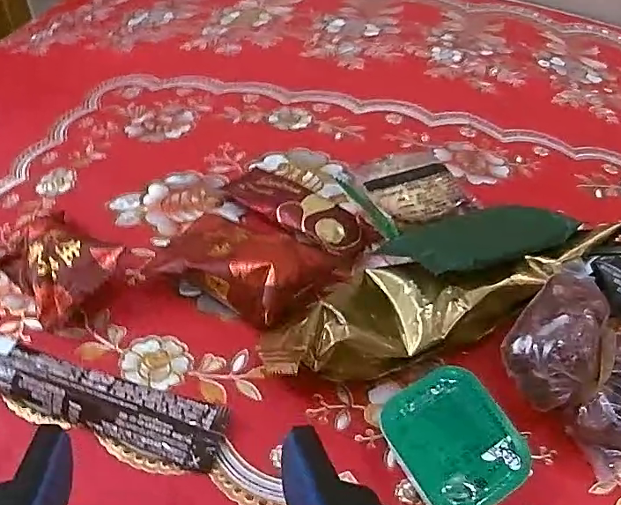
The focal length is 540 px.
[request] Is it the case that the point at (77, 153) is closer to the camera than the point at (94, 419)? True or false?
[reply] false
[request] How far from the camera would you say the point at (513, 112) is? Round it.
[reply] roughly 36 centimeters
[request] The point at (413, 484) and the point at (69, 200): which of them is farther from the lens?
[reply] the point at (69, 200)
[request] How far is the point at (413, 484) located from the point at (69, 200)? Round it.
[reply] roughly 24 centimeters
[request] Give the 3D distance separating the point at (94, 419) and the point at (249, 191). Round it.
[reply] roughly 14 centimeters
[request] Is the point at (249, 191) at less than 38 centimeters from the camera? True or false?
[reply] true
